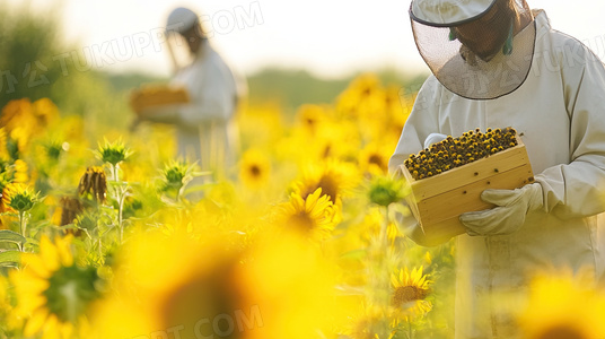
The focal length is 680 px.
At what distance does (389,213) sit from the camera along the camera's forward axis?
1192 mm

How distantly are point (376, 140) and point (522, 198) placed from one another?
10.7ft

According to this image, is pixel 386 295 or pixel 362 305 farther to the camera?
pixel 362 305

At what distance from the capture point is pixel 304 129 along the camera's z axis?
20.1ft

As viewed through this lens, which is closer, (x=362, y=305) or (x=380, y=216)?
(x=380, y=216)

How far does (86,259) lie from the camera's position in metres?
1.00

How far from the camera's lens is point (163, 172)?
8.30ft

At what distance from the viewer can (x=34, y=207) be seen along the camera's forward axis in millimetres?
2586

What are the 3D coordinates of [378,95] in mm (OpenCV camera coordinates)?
(645, -626, 5768)

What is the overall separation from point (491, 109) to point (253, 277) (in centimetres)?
172

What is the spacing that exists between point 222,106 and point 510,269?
12.0 feet

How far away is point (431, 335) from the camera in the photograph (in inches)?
111

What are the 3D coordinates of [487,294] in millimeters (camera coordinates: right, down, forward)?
(542, 366, 2007)

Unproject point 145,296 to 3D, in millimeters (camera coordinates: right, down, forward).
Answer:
(-110, 89, 483)

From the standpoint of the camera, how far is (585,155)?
1873mm

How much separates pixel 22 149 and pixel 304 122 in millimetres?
3118

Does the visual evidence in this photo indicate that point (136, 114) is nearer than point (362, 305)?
No

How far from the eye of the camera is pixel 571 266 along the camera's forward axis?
6.28 feet

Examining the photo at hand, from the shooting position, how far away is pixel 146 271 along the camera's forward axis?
0.48 metres

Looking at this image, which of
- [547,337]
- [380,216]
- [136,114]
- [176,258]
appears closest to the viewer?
[176,258]

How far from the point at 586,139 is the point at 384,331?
107 cm

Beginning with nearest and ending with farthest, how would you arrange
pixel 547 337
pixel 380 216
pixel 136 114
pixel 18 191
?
pixel 547 337, pixel 380 216, pixel 18 191, pixel 136 114

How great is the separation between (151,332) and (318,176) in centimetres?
246
